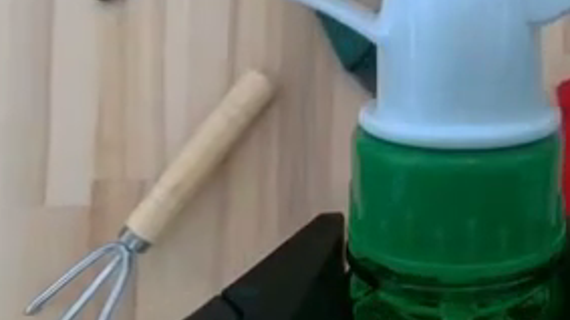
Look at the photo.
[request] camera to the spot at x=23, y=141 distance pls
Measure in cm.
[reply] Depth: 34.4 centimeters.
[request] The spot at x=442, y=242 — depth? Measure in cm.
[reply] Roughly 8.2 centimeters.
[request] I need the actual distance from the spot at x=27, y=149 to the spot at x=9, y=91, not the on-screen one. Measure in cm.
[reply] Looks like 3.1 centimeters.
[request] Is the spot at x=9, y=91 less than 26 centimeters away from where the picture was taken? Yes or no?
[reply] no
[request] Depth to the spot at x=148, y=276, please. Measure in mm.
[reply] I'd estimate 326 millimeters.
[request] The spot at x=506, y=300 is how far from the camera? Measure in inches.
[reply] Its depth is about 3.3 inches.
